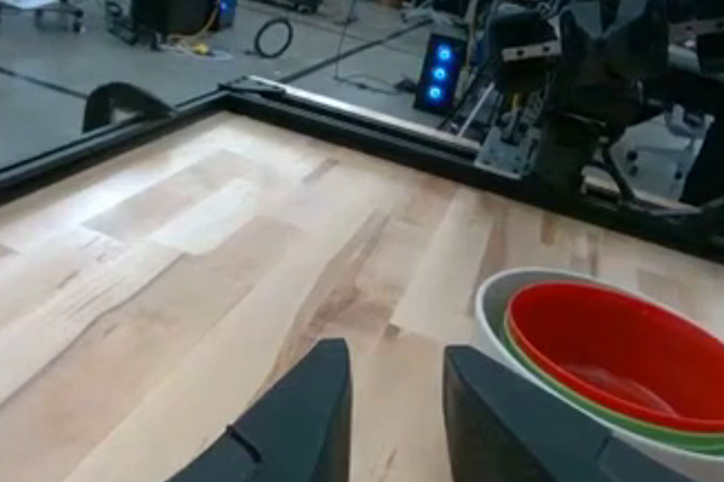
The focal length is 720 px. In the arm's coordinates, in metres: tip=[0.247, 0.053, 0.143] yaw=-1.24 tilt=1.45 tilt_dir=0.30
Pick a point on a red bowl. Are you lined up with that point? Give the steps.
Red bowl: pixel (636, 356)
Going straight down, the gripper lands: below the image
Offset right in the image ~ 0.186 m
Offset up in the image ~ 0.233 m
Image right, in the arm's axes = (cos(yaw), sin(yaw)) = (cos(-1.24), sin(-1.24)) = (0.325, -0.946)
Image up, in the arm's axes = (-sin(yaw), cos(yaw)) = (0.946, 0.325)
Move = offset right * image right + offset up * image up = 0.186 * (0.325, -0.946) + 0.233 * (0.946, 0.325) = (0.281, -0.100) m
Goal = tip + move = (0.247, 0.053) + (0.281, -0.100) = (0.528, -0.047) m
Length of the move = sqrt(0.281**2 + (-0.100)**2) = 0.298 m
Lined up (within 0.02 m)? 0.298 >= 0.02, so no
